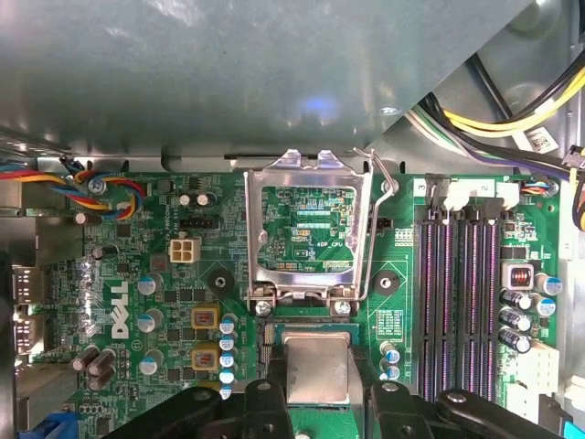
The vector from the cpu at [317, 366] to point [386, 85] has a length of 123 millimetres.
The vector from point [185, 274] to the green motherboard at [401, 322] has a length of 101 millimetres.
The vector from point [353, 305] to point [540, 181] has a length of 97 millimetres.
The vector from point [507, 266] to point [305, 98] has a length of 127 millimetres.
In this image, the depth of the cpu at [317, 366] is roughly 157 millimetres.
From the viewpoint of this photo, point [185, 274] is 163 millimetres away.
